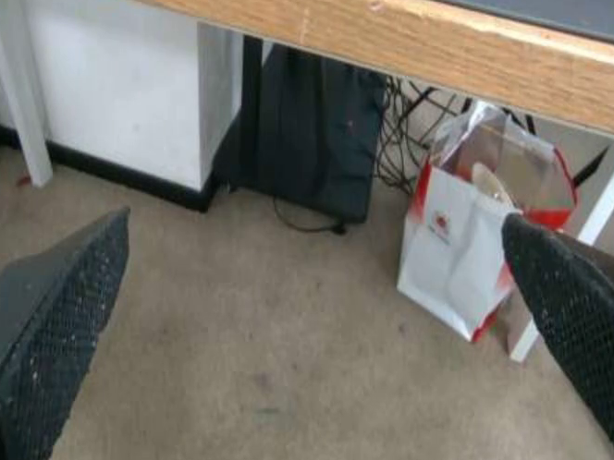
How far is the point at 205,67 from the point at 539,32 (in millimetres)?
940

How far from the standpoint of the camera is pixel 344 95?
143.9 centimetres

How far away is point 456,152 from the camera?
3.631 ft

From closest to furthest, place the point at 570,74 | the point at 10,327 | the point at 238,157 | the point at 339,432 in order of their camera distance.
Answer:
1. the point at 10,327
2. the point at 570,74
3. the point at 339,432
4. the point at 238,157

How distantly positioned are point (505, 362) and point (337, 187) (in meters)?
0.500

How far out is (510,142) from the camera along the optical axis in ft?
3.636

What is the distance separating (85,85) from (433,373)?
0.975m

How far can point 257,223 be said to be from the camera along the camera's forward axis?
1.201 meters

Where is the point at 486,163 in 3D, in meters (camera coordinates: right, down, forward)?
(0.443, -0.124, 1.141)

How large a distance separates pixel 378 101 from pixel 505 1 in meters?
1.289

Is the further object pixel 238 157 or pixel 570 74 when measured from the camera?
pixel 238 157

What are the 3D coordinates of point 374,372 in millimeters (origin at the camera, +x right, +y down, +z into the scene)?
(147, 234, 1009)

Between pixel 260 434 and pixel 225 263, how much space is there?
1.132 feet

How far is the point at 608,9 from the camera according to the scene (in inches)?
7.80

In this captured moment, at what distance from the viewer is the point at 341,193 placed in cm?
118.2

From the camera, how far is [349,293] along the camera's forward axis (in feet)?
3.660

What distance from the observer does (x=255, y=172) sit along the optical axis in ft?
3.933

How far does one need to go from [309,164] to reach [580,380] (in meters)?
1.140

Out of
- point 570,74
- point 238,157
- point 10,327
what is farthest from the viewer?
point 238,157

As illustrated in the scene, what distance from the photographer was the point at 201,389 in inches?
36.60

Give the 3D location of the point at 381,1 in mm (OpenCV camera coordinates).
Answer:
(30, -69, 181)

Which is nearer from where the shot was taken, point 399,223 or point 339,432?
point 339,432
